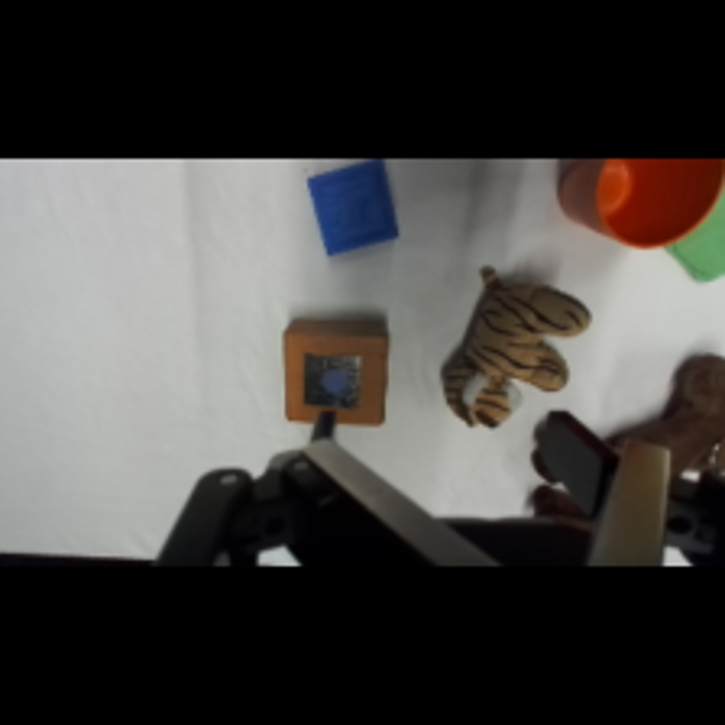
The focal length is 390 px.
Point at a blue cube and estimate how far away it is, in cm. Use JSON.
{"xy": [354, 205], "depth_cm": 27.5}
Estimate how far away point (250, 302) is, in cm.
35.1
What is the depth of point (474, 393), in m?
0.325
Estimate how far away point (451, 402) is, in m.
0.344
